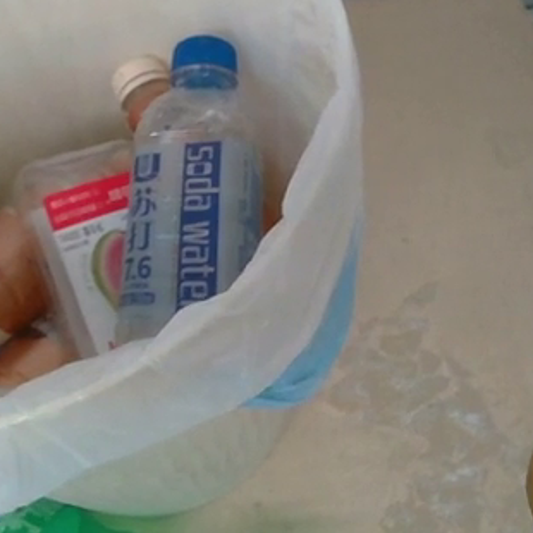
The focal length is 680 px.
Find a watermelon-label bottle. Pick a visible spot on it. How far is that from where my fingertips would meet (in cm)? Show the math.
Where the fingertips would meet: at (191, 446), depth: about 9.4 cm
Watermelon-label bottle: at (83, 251), depth: about 31.5 cm
Forward = object depth - fingertip depth = 31.5 - 9.4 = 22.1 cm
Right of the fingertips: about -4.9 cm
Down from the fingertips: about -1.1 cm
Distance = sqrt(forward^2 + right^2 + down^2) = sqrt(22.1^2 + (-4.9)^2 + (-1.1)^2) = 22.7 cm
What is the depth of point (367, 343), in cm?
47.6
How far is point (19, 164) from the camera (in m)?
0.44
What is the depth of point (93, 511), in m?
0.41
